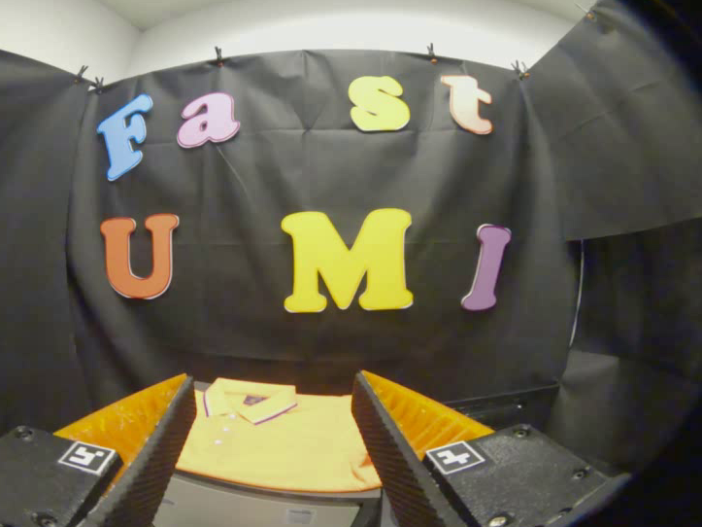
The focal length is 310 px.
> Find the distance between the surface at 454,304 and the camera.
0.936 metres
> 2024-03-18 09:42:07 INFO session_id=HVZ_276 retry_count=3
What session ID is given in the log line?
HVZ_276
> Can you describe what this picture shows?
Two gripper fingers reach toward a folded yellow-orange collared shirt, with colourful letters reading "Fast UMI" on a black cloth backdrop behind it.
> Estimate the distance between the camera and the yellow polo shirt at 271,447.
0.347 metres
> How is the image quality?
It is brightly lit but slightly soft, with wide-angle distortion and a dark corner on the right.
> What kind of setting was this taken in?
An indoor area enclosed by black cloth
